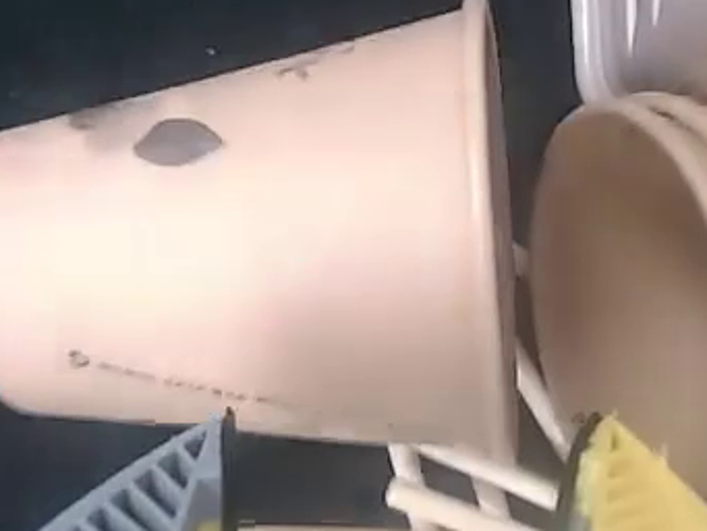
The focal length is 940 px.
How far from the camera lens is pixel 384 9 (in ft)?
0.657

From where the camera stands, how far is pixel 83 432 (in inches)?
7.74

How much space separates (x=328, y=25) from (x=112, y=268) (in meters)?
0.088

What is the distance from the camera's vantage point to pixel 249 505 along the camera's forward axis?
0.195 metres

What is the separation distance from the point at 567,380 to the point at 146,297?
0.083 meters

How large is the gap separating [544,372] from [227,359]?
0.248ft

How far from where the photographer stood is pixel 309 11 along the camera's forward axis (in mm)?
201

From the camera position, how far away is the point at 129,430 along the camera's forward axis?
0.196 m

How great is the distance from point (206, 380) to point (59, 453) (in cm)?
7.8

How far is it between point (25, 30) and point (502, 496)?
5.51 inches

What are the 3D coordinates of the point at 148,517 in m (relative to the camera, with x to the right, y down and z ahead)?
(-0.024, 0.029, 0.109)

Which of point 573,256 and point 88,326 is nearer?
point 88,326

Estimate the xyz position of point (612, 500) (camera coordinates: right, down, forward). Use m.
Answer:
(0.031, 0.028, 0.113)

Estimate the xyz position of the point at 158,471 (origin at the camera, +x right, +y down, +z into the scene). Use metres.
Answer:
(-0.024, 0.026, 0.115)

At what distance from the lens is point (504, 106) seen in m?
0.198

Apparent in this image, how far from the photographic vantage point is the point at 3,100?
202 millimetres

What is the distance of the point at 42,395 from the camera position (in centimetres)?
14.7

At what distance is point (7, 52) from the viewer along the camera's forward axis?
0.202 meters

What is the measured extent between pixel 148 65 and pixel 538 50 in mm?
82
